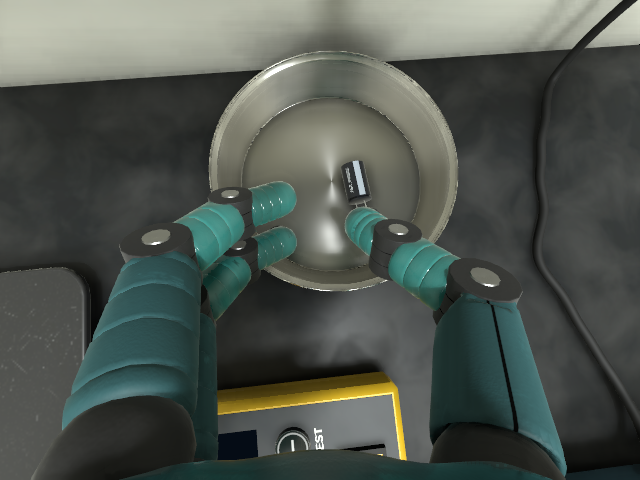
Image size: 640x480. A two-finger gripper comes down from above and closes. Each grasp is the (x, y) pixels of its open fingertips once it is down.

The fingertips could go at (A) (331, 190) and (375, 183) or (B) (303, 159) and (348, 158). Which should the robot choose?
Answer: A

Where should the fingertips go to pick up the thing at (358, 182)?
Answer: [[327, 192], [379, 181]]

